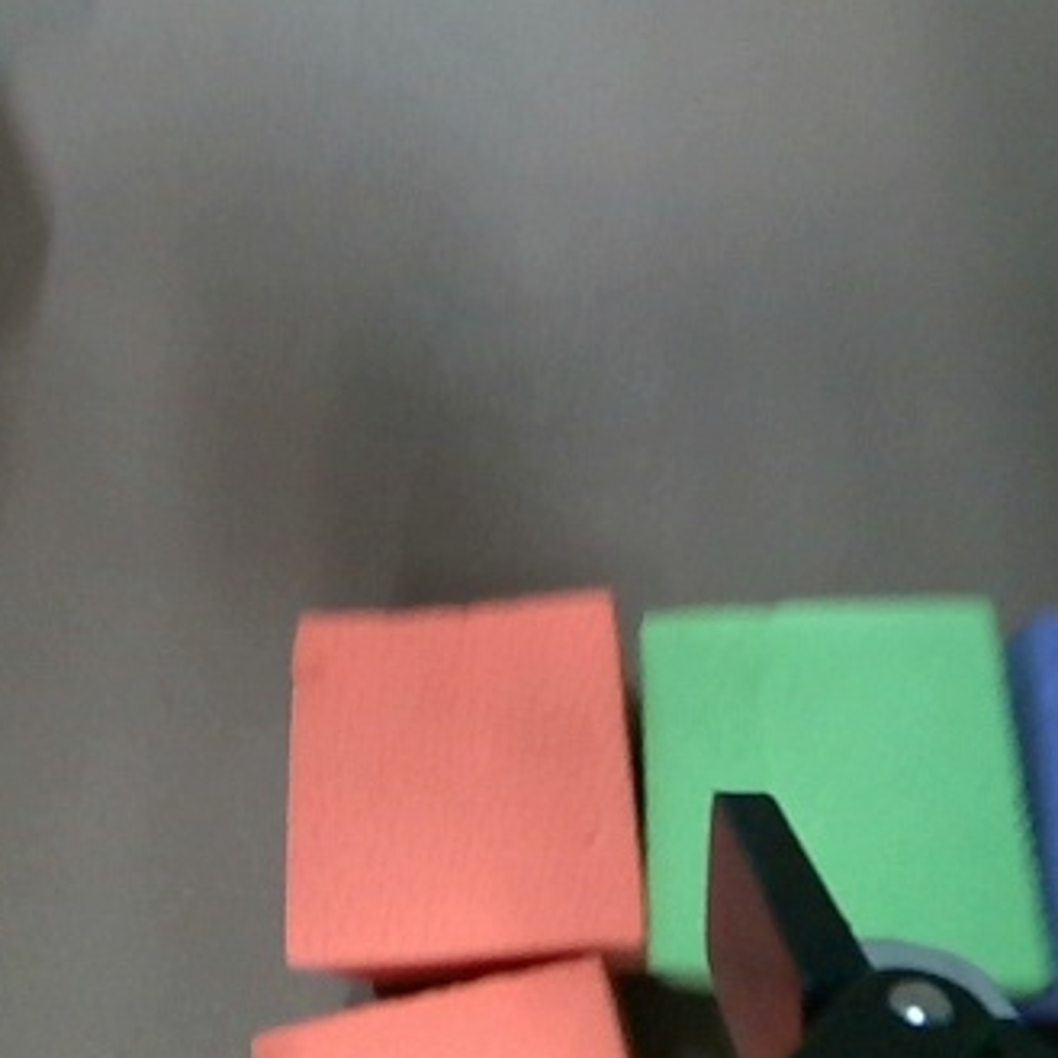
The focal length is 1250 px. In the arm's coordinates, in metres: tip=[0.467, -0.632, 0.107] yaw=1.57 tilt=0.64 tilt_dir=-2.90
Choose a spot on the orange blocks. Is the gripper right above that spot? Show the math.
Orange blocks: at (464, 779)
Going straight down, the gripper lands at: (416, 906)
Offset right in the image ≈ 0.009 m
Offset up in the image ≈ 0.020 m
Image right, in the arm's axes = (cos(yaw), sin(yaw)) = (cos(1.57), sin(1.57)) = (0.001, 1.000)
Image up, in the arm's axes = (-sin(yaw), cos(yaw)) = (-1.000, 0.001)
Move = offset right × image right + offset up × image up = 0.009 × (0.001, 1.000) + 0.020 × (-1.000, 0.001) = (-0.020, 0.009) m
Target = tip + move = (0.467, -0.632) + (-0.020, 0.009) = (0.447, -0.623) m
Length of the move = √((-0.020)² + 0.009²) = 0.022 m
Lined up (within 0.02 m)? 0.022 ≥ 0.02, so no
